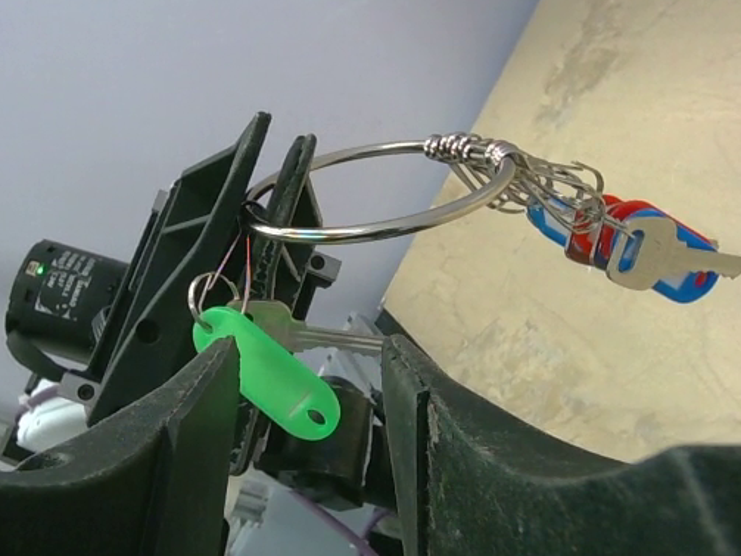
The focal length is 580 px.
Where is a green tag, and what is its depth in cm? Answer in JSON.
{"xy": [279, 384], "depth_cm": 15.6}
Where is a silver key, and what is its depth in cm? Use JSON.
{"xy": [662, 258], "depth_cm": 18.7}
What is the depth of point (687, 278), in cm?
19.4
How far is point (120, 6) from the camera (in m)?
0.59
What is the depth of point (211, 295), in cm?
17.7
